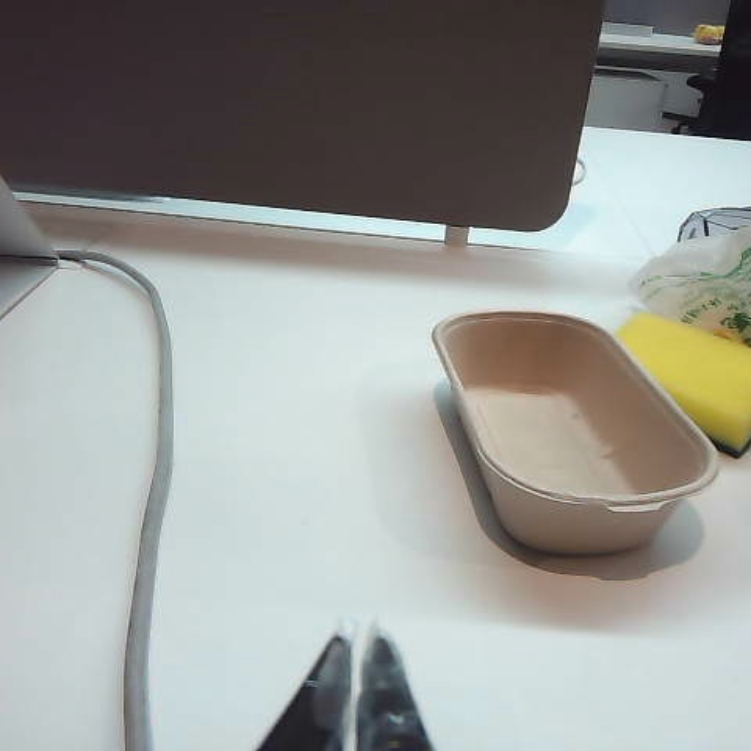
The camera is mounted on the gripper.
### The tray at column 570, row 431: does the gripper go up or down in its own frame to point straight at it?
down

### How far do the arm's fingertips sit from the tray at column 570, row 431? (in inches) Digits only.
13.2

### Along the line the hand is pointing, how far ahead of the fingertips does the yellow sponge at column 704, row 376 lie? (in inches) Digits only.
12.3

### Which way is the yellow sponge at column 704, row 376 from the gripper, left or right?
right

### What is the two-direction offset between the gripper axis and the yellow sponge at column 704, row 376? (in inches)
right by 7.2, down by 3.7

